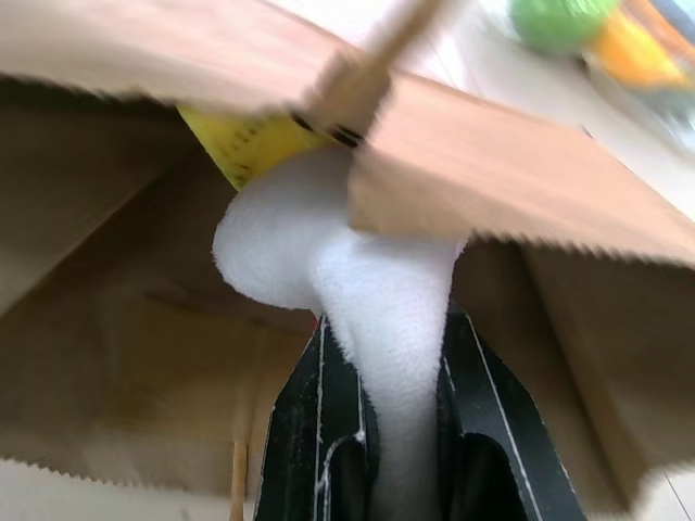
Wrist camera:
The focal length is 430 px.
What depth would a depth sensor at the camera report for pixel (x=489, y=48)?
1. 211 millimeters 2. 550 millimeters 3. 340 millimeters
3
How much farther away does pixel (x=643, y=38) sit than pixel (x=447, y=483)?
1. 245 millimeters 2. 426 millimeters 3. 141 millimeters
1
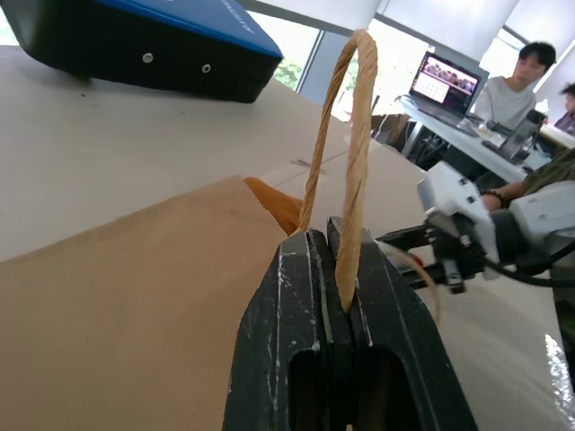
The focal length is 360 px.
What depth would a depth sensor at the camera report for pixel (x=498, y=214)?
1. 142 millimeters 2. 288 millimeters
2
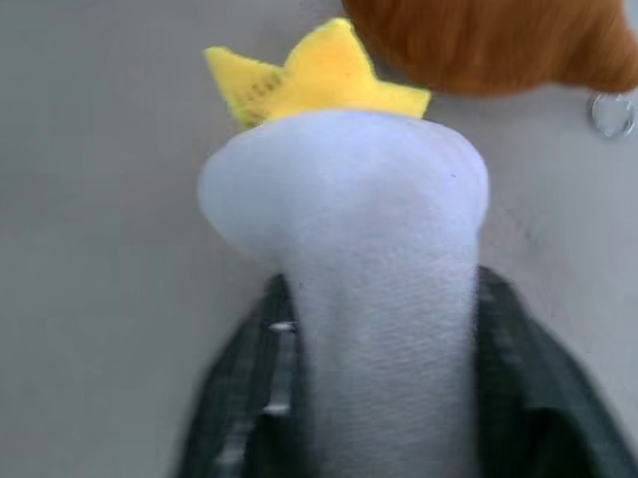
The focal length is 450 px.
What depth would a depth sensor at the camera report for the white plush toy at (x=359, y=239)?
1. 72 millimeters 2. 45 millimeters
1
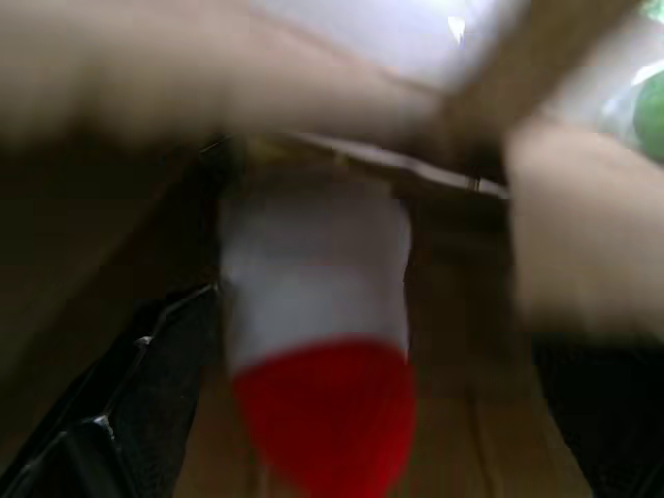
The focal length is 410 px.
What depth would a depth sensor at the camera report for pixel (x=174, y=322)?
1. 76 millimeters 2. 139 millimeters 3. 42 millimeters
1
